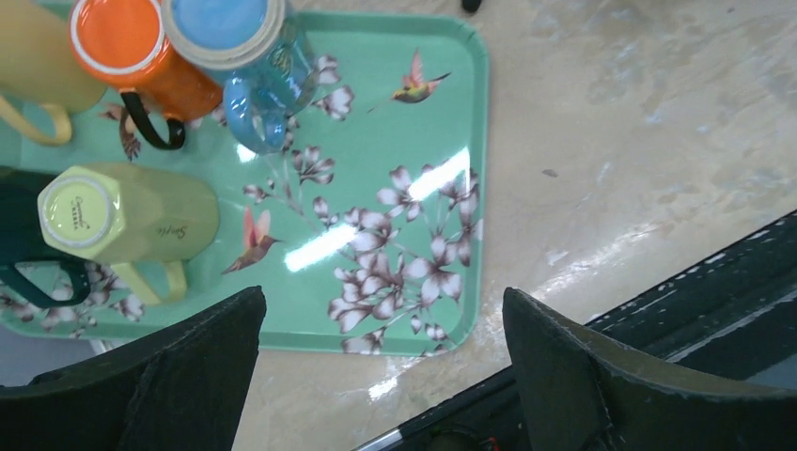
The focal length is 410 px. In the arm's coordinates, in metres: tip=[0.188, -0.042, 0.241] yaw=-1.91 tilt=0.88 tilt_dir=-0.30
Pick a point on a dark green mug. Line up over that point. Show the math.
Dark green mug: pixel (23, 246)
Where the gripper would land: (401, 265)
Error right in the image: about -0.272 m
Error up in the image: about 0.014 m
Image right, in the arm's axes = (cos(yaw), sin(yaw)) = (cos(-1.91), sin(-1.91)) = (-0.333, -0.943)
Image up, in the arm's axes = (-sin(yaw), cos(yaw)) = (0.943, -0.333)
Move = error right * image right + error up * image up = -0.272 * (-0.333, -0.943) + 0.014 * (0.943, -0.333) = (0.104, 0.252) m
Goal = tip + move = (0.188, -0.042) + (0.104, 0.252) = (0.292, 0.210) m
Distance to move = sqrt(0.104^2 + 0.252^2) = 0.273 m
Lined up before moving (within 0.02 m)? 0.273 >= 0.02, so no
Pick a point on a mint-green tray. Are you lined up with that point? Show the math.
Mint-green tray: pixel (367, 274)
Where the gripper would land: (401, 265)
Error right in the image: about -0.032 m
Error up in the image: about -0.009 m
Image right, in the arm's axes = (cos(yaw), sin(yaw)) = (cos(-1.91), sin(-1.91)) = (-0.333, -0.943)
Image up, in the arm's axes = (-sin(yaw), cos(yaw)) = (0.943, -0.333)
Move = error right * image right + error up * image up = -0.032 * (-0.333, -0.943) + (-0.009) * (0.943, -0.333) = (0.002, 0.033) m
Goal = tip + move = (0.188, -0.042) + (0.002, 0.033) = (0.190, -0.009) m
Distance to move = sqrt(0.002^2 + 0.033^2) = 0.033 m
Lined up (within 0.02 m)? 0.033 >= 0.02, so no
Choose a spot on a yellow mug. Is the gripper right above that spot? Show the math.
Yellow mug: pixel (125, 213)
Where the gripper would land: (401, 265)
Error right in the image: about -0.182 m
Error up in the image: about 0.037 m
Image right, in the arm's axes = (cos(yaw), sin(yaw)) = (cos(-1.91), sin(-1.91)) = (-0.333, -0.943)
Image up, in the arm's axes = (-sin(yaw), cos(yaw)) = (0.943, -0.333)
Move = error right * image right + error up * image up = -0.182 * (-0.333, -0.943) + 0.037 * (0.943, -0.333) = (0.095, 0.159) m
Goal = tip + move = (0.188, -0.042) + (0.095, 0.159) = (0.283, 0.117) m
Distance to move = sqrt(0.095^2 + 0.159^2) = 0.185 m
Lined up (within 0.02 m)? 0.185 >= 0.02, so no
